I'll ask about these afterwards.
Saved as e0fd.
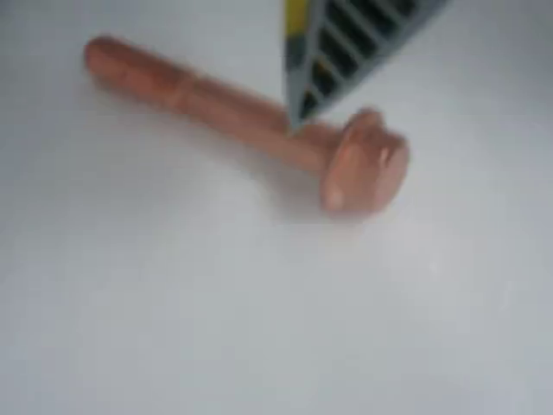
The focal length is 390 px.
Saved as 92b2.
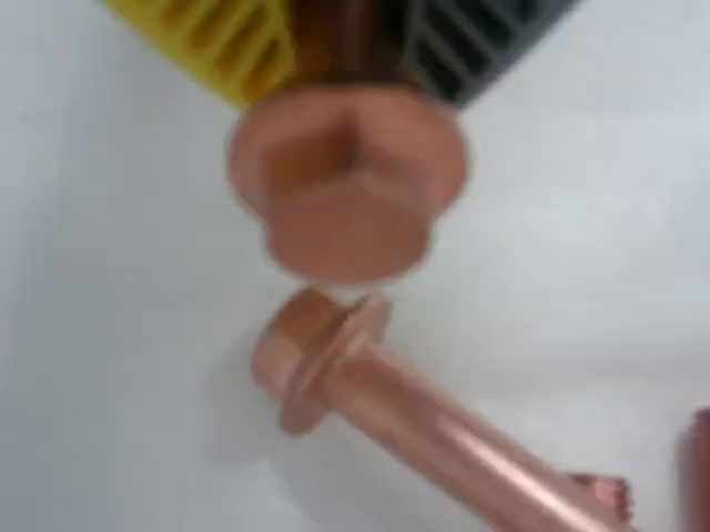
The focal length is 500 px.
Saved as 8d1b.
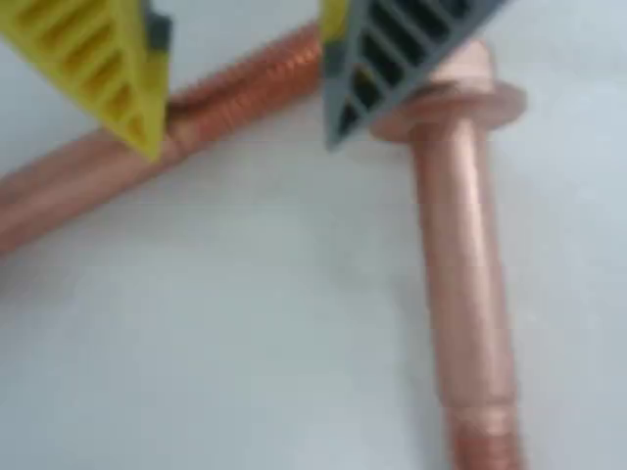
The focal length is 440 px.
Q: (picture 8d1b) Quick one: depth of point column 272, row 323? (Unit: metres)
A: Roughly 0.152 m
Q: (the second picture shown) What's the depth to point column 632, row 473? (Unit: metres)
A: Roughly 0.162 m
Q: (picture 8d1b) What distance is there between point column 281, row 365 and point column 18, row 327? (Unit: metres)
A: Roughly 0.090 m
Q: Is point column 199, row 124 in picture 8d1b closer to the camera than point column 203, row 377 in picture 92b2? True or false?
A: True
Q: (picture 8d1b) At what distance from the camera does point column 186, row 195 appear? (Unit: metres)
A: Roughly 0.149 m
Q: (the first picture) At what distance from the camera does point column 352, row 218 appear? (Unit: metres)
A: Roughly 0.182 m
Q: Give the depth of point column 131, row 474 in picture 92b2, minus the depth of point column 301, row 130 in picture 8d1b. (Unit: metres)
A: 0.023 m
